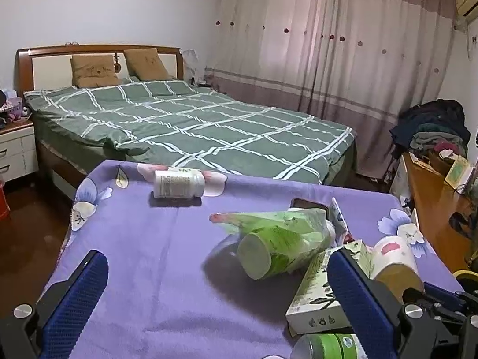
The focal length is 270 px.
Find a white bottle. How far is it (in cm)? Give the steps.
Location: (181, 184)
Endpoints: (154, 183), (204, 184)
Size in pixels = √((204 - 154)² + (184 - 183)²) = 50 px
True size ≈ 8.6 cm
Distance from the camera = focal length · true size / size in pixels = 270 · 8.6 / 50 = 46.4 cm
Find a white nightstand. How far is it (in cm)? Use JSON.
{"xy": [7, 152], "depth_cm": 146.0}
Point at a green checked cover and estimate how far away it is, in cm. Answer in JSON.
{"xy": [173, 122], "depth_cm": 159.0}
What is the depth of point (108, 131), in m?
1.27
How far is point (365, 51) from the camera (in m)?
2.41
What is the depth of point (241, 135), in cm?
148.8
